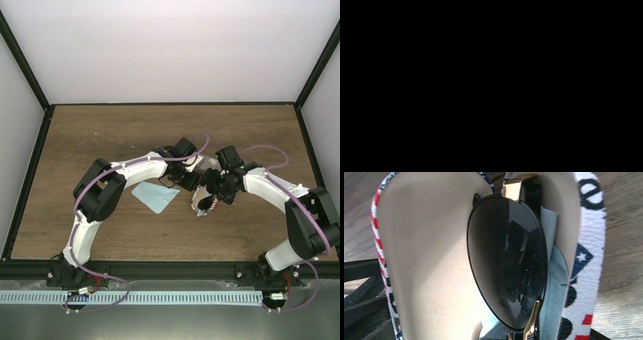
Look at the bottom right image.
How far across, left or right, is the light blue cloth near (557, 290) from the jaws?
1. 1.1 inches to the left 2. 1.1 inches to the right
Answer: 2
